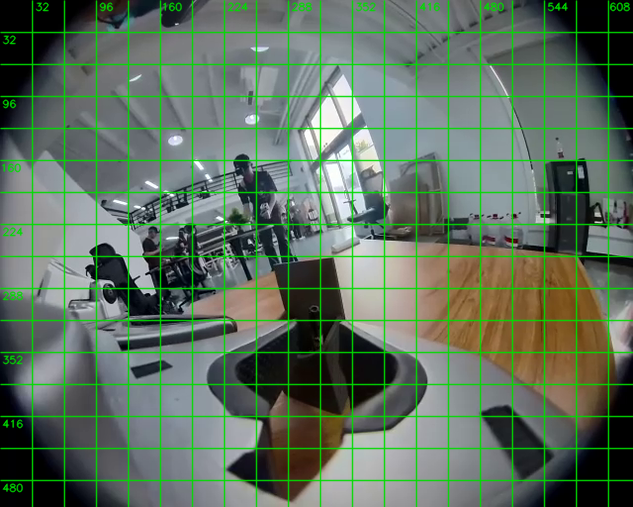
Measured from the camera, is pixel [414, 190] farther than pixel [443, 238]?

Yep.

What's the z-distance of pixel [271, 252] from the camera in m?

2.05 m.

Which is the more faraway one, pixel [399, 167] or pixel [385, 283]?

Pixel [399, 167].

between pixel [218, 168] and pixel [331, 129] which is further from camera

Pixel [218, 168].

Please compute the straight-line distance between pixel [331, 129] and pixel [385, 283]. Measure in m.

4.81 m.

